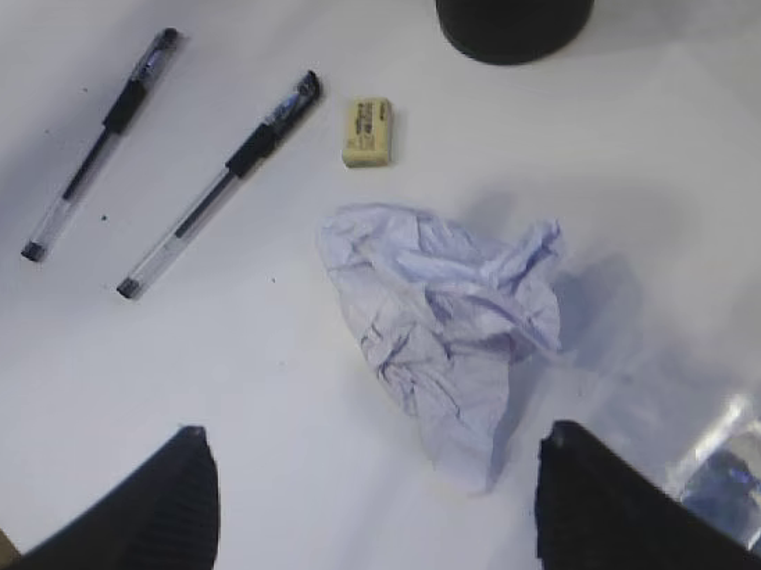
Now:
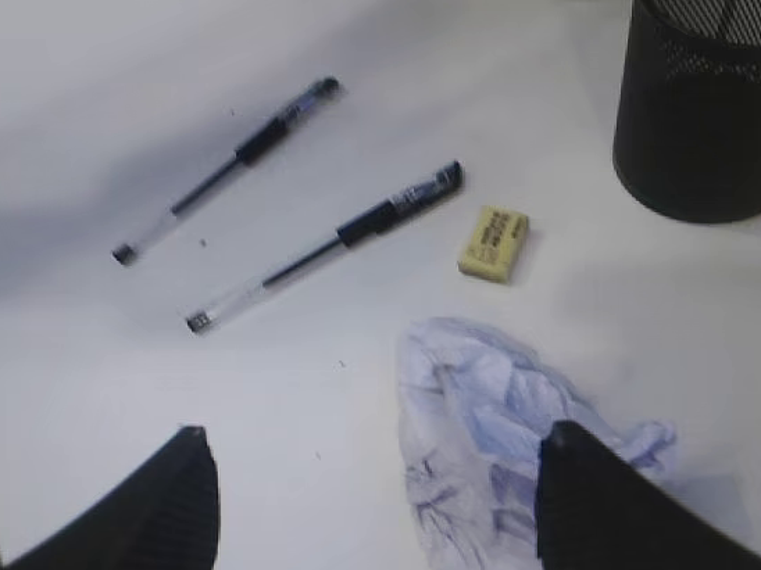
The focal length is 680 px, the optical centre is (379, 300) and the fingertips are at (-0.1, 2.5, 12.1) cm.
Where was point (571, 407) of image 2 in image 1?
[474, 239]
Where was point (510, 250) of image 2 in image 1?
[383, 132]
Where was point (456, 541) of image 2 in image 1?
[420, 383]
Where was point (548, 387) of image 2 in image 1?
[451, 230]
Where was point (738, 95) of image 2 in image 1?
out of view
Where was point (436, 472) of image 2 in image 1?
[385, 331]
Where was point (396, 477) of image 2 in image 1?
[353, 353]
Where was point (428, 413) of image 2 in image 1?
[362, 285]
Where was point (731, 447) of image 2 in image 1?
[608, 233]
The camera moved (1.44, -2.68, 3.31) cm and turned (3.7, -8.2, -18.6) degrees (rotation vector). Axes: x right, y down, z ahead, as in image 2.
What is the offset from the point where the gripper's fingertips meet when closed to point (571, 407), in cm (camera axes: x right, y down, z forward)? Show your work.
Same point in image 1: (474, 239)
Lens distortion: small
With the camera's turn undone = (474, 239) rotated by (-3.7, 8.2, 18.6) degrees = (582, 332)
Shift in y = 332 − 407 = -75 px
Pixels from centre = 332 − 300 = 32 px
Depth = (focal length × move down − pixels from centre × move ahead) / shift = (680 × (-2.68) − 32 × 3.31) / (-75) = (-1822.4 − 105.92) / (-75) = -1928.32 / (-75) = 25.7 cm
Right of the camera = (x − centre x) × depth / focal length = (571 − 379) × 25.7 / 680 = 7.3 cm
Down from the camera = (y − centre y) × depth / focal length = (407 − 300) × 25.7 / 680 = 4.0 cm
From the fingertips = (right, down, depth) − fingertips = (7.3, 4.0, 25.7) − (-0.1, 2.5, 12.1) = (7.4, 1.5, 13.6) cm
Between the fingers? no
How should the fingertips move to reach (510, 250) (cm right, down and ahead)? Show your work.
Same point in image 1: (383, 132)
Lens distortion: small
With the camera's turn undone = (383, 132) rotated by (-3.7, 8.2, 18.6) degrees = (526, 201)
Shift in y = 201 − 250 = -49 px
Pixels from centre = 201 − 300 = -99 px
Depth = (focal length × move down − pixels from centre × move ahead) / shift = (680 × (-2.68) − (-99) × 3.31) / (-49) = (-1822.4 − (-327.69)) / (-49) = -1494.71 / (-49) = 30.5 cm
Right of the camera = (x − centre x) × depth / focal length = (510 − 379) × 30.5 / 680 = 5.9 cm
Down from the camera = (y − centre y) × depth / focal length = (250 − 300) × 30.5 / 680 = -2.2 cm
From the fingertips = (right, down, depth) − fingertips = (5.9, -2.2, 30.5) − (-0.1, 2.5, 12.1) = (6.0, -4.7, 18.4) cm
Between the fingers? no
